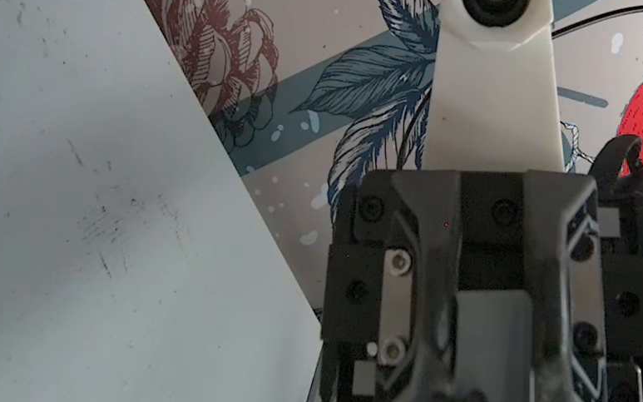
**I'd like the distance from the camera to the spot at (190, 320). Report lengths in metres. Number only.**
0.559

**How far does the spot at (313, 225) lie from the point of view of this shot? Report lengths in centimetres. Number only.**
80.5

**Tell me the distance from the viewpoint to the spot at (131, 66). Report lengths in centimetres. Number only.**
60.6

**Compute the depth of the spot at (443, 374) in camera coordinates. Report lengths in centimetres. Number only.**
12.5

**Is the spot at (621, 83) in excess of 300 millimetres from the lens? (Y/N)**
Y.

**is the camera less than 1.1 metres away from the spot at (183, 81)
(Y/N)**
Y.

